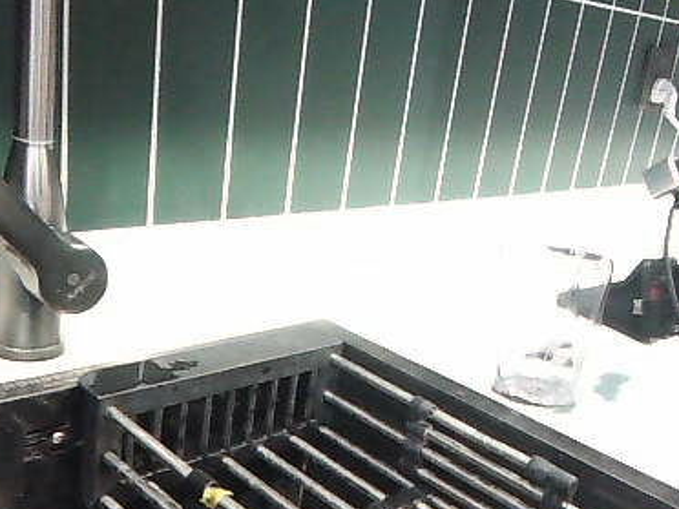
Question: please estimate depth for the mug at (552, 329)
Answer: 58.0 cm

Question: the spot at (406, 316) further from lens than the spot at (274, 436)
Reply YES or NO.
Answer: YES

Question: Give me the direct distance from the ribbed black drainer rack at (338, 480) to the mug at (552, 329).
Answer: 18.7 cm

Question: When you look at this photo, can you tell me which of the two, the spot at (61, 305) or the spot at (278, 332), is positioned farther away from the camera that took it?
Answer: the spot at (278, 332)

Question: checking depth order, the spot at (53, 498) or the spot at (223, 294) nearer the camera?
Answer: the spot at (53, 498)

